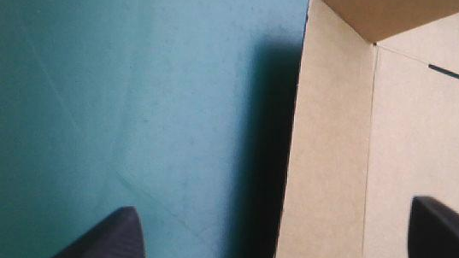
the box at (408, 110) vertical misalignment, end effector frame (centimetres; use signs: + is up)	-5.1
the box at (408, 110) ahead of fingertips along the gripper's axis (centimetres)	25.1
